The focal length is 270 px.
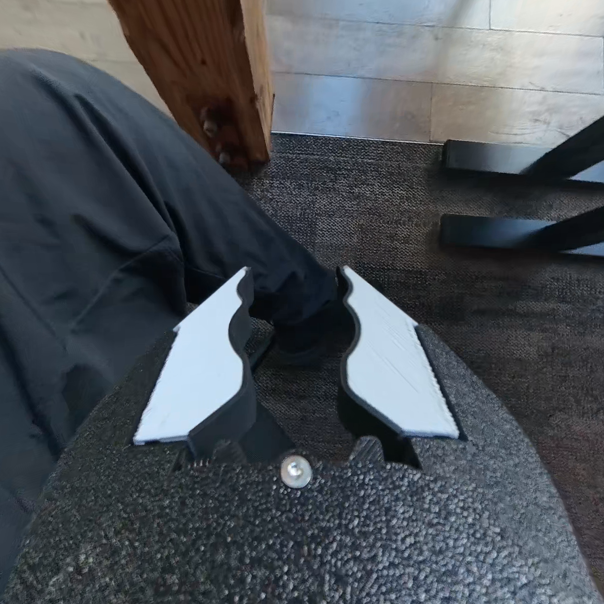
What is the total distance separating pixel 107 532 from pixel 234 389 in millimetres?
34

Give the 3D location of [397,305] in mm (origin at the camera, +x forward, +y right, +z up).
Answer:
(678, 237, -7)

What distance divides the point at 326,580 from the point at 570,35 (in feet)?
4.044

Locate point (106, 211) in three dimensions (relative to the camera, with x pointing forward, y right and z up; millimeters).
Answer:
(140, -103, 48)

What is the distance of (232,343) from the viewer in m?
0.087

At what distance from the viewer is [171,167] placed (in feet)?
0.575

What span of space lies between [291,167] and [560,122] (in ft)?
2.312

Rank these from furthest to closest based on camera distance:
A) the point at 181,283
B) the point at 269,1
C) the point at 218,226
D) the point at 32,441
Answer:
the point at 269,1 > the point at 218,226 > the point at 181,283 > the point at 32,441

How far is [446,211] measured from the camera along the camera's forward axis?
2.268 ft

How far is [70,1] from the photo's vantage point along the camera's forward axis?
0.700 metres

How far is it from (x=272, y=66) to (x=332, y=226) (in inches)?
18.14

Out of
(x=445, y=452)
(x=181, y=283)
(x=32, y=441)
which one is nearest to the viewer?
(x=445, y=452)

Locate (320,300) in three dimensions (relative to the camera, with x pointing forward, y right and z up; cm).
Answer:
(39.1, 2.6, 0.3)

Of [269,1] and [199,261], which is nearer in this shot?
[199,261]

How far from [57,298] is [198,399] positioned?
11.5 centimetres

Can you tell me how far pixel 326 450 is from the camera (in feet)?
2.166

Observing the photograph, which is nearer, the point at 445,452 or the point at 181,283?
the point at 445,452

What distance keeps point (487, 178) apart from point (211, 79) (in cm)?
67.8

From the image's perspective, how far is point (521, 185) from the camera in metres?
0.696

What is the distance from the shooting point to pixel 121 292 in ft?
0.509

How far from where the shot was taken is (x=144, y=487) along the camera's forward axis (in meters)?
0.052

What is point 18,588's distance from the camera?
0.041 meters

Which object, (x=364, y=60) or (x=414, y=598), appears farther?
(x=364, y=60)
